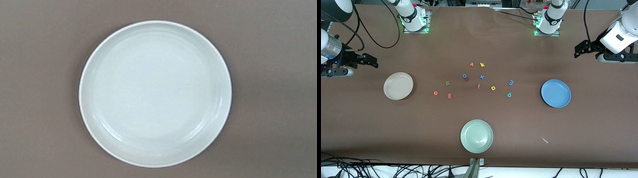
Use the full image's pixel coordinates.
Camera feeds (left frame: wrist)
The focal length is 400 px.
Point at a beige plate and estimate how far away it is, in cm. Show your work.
Pixel: (154, 94)
Edge pixels: (78, 94), (232, 94)
Apparent size = 232 - 78 = 154 px
Physical size ≈ 20.0 cm
Depth = focal length * physical size / apparent size = 400 * 20.0 / 154 = 51.9 cm
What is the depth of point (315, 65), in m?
0.529
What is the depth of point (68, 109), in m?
0.552
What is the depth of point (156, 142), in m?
0.552
